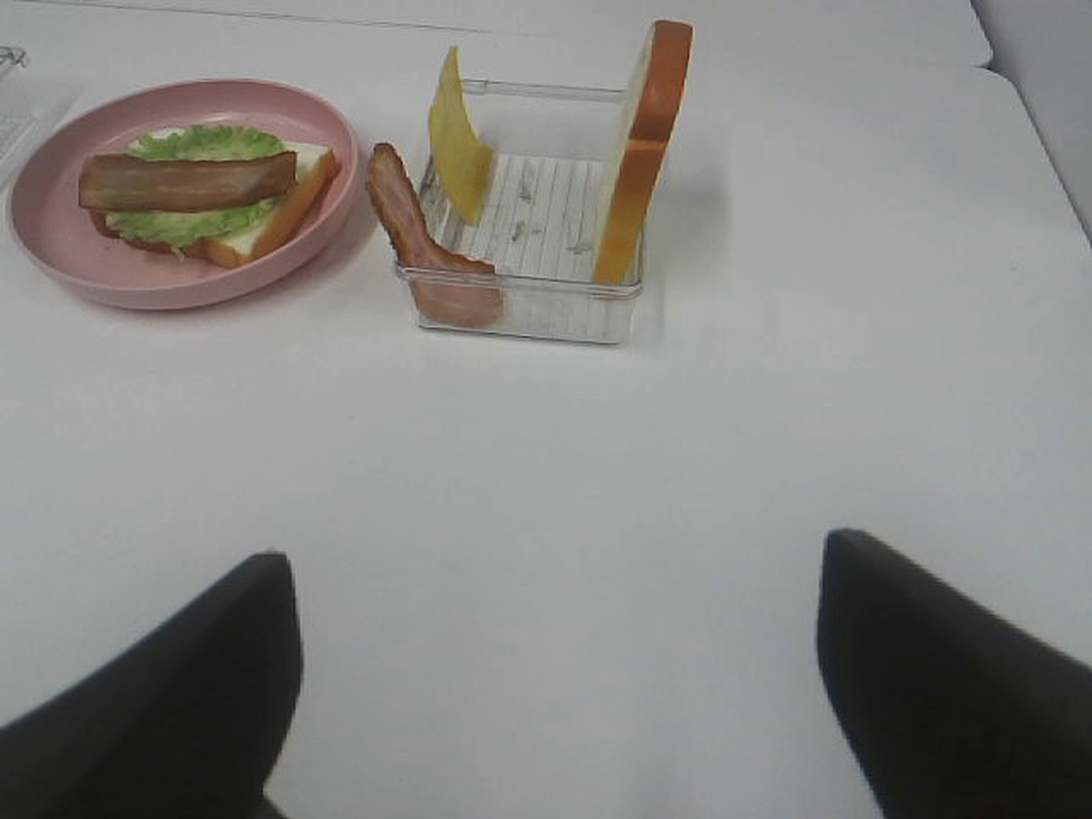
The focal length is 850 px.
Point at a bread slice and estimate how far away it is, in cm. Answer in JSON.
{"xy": [654, 94], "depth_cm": 40.7}
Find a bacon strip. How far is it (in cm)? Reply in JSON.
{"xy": [115, 180], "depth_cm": 51.3}
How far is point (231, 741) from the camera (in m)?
0.098
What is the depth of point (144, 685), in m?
0.085
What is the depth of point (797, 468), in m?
0.425
